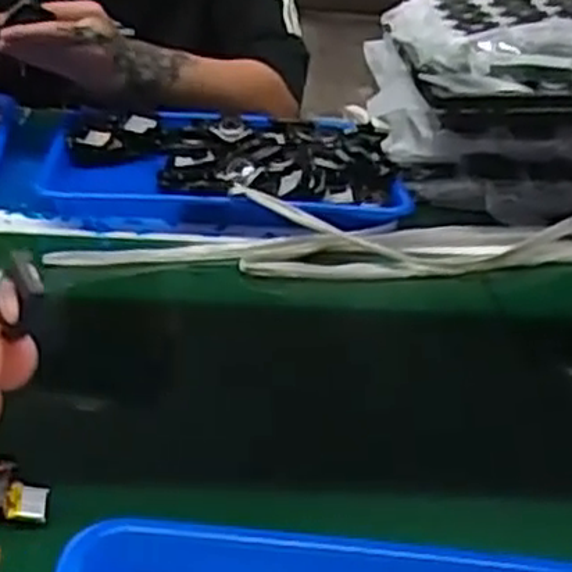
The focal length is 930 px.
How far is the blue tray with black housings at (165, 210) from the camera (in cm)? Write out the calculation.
Endpoints: (37, 179), (401, 182)
True span ≈ 33.9 cm
Span in pixels = √((401 - 37)² + (182 - 179)²) = 364 px
Distance = focal length × true span / span in pixels = 930 × 33.9 / 364 = 86.6 cm
